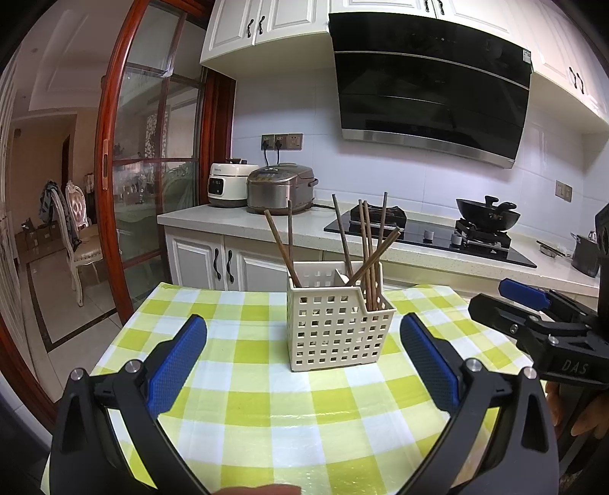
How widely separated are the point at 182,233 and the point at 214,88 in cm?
99.5

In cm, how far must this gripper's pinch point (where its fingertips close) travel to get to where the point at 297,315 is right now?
15.5

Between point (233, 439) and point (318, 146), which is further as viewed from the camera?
point (318, 146)

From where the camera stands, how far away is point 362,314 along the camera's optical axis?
0.292 metres

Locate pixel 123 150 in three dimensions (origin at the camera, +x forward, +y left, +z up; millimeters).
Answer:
(785, 841, 469)

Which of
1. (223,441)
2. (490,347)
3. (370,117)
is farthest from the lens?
(370,117)

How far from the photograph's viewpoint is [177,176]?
119.3 centimetres

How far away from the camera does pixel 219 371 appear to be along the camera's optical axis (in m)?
0.303

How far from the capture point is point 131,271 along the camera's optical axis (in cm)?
96.4

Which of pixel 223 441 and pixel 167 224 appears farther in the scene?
pixel 167 224

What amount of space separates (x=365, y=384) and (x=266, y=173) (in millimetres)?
859

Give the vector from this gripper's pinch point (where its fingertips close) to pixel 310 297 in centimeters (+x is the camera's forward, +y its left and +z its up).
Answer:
(14.1, -0.8, -2.0)

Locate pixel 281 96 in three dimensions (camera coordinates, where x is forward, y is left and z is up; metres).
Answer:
(1.153, 0.126, 0.893)

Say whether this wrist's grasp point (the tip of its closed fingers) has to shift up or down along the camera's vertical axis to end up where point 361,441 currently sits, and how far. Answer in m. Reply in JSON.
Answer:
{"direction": "down", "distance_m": 0.190}

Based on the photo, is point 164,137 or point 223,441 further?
point 164,137

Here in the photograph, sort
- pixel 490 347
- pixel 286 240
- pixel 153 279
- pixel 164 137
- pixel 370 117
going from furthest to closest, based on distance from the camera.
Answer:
pixel 153 279
pixel 164 137
pixel 370 117
pixel 286 240
pixel 490 347

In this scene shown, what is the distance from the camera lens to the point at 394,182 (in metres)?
1.098

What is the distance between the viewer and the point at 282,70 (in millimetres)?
1069

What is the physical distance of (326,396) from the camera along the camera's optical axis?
0.275 meters

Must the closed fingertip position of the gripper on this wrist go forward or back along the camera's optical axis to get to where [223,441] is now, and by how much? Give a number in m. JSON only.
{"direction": "forward", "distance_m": 0.061}

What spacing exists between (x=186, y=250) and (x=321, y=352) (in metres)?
0.842

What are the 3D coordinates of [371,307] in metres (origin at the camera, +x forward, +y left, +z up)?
(0.341, -0.103, -0.086)

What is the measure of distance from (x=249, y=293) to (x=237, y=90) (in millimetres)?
1367

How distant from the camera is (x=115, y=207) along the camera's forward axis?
0.817 m

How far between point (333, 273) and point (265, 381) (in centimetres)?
19.1

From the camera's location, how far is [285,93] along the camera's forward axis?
44.91 inches

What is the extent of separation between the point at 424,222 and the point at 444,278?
471mm
